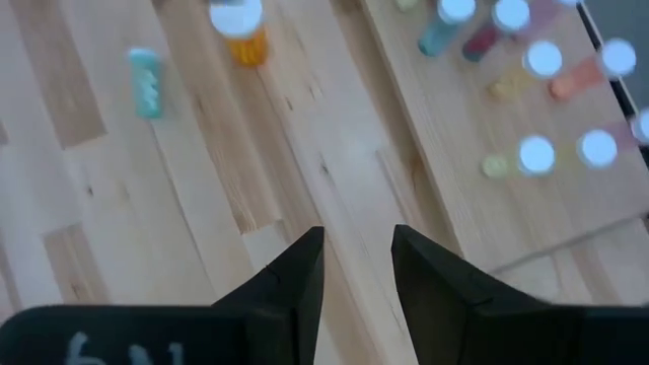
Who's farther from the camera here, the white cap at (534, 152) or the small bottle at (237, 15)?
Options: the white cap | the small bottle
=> the small bottle
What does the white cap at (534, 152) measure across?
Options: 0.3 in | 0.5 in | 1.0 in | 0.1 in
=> 1.0 in
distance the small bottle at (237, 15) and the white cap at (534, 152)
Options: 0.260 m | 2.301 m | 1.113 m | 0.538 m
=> 0.260 m
